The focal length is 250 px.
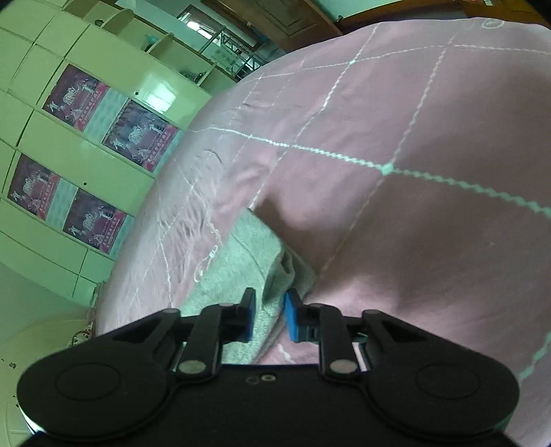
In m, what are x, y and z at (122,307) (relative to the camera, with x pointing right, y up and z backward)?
(-0.472, -0.233, -0.719)

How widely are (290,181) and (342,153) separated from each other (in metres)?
0.073

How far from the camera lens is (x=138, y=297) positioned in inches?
23.63

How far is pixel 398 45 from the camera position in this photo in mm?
230

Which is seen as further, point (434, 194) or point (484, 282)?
point (434, 194)

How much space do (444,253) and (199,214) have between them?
421 millimetres

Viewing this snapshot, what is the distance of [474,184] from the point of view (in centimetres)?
12.3

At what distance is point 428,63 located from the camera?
184 mm

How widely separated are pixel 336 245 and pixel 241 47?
427.7 cm

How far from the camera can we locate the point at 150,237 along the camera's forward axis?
2.466ft

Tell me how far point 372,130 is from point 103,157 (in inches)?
76.31

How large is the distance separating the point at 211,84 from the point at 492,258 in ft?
7.403

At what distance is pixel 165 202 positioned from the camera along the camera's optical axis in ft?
2.542

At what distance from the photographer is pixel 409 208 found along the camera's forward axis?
0.159 m

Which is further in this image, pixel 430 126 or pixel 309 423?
pixel 430 126

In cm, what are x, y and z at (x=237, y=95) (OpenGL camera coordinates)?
(-9.3, 41.0, -68.3)

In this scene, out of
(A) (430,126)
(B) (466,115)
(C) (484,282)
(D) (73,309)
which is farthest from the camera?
(D) (73,309)

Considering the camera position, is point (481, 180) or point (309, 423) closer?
point (309, 423)

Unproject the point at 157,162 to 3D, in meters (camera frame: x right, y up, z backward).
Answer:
(-0.835, 0.545, -1.764)

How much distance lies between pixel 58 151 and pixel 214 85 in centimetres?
136.8

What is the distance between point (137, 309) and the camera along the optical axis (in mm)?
562

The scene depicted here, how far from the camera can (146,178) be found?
177.8 centimetres

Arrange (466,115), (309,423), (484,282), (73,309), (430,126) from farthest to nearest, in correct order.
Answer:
(73,309), (430,126), (466,115), (484,282), (309,423)
